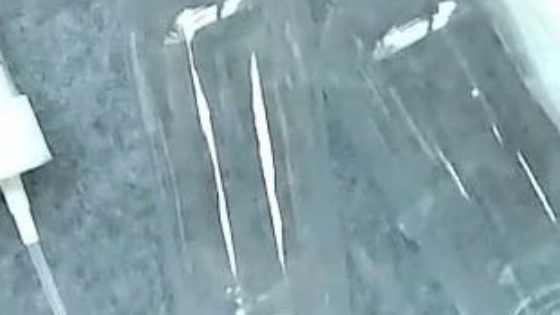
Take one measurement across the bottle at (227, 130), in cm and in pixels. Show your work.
Actual span: about 4.3 cm
Endpoints: (150, 141), (320, 117)
Span in pixels = sqrt((320 - 150)^2 + (141 - 117)^2) = 172 px
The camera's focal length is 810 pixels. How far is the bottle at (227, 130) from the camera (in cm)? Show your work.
Depth = focal length * actual span / span in pixels = 810 * 4.3 / 172 = 20.2 cm
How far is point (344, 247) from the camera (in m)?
0.210
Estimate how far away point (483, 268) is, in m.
0.210
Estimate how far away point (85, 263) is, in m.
0.217
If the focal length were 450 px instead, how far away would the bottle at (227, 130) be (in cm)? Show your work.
Depth = focal length * actual span / span in pixels = 450 * 4.3 / 172 = 11.2 cm
